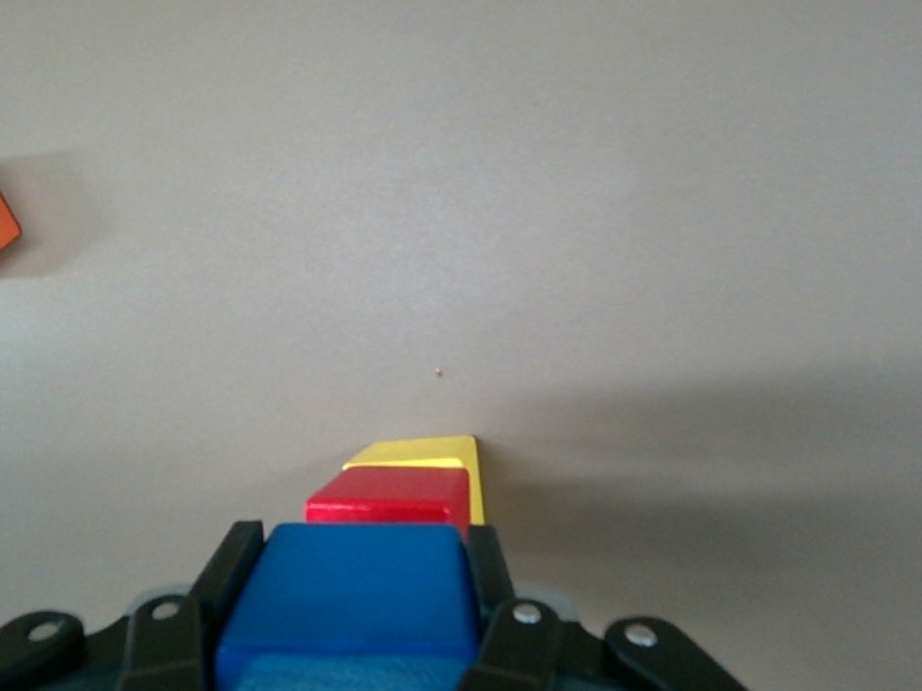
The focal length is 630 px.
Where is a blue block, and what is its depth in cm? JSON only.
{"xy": [352, 619], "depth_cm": 12.5}
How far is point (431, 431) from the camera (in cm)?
29.5
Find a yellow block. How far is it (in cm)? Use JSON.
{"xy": [435, 451], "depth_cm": 26.8}
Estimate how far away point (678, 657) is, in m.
0.101
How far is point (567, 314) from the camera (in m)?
0.280
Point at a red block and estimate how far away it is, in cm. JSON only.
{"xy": [364, 494], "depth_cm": 20.4}
